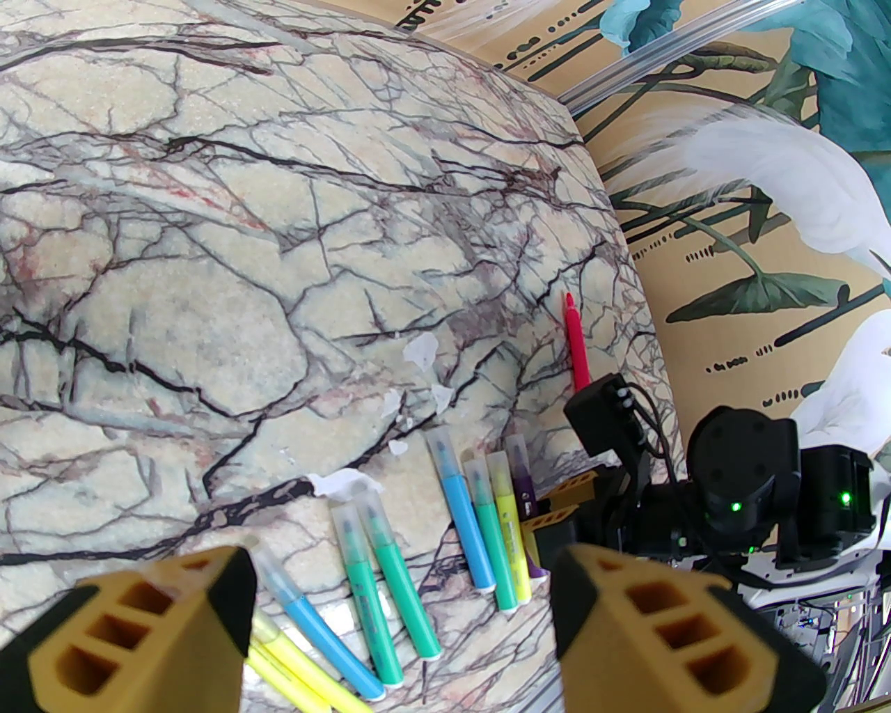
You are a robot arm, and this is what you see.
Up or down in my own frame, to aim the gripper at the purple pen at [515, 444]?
Down

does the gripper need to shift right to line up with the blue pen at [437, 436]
Yes

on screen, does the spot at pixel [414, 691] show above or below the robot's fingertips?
Below

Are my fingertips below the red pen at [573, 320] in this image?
Yes

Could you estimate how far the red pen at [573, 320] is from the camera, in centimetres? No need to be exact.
47 centimetres

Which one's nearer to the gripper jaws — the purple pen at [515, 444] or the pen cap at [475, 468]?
The pen cap

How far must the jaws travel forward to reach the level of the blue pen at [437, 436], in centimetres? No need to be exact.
19 centimetres

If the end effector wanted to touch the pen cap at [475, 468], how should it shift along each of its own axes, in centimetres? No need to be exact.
Right 7 centimetres / down 15 centimetres / forward 19 centimetres

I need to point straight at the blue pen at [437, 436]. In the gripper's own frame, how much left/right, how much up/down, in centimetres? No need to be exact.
Right 4 centimetres / down 12 centimetres

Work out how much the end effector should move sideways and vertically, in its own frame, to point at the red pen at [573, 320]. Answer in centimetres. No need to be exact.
Right 20 centimetres / down 11 centimetres

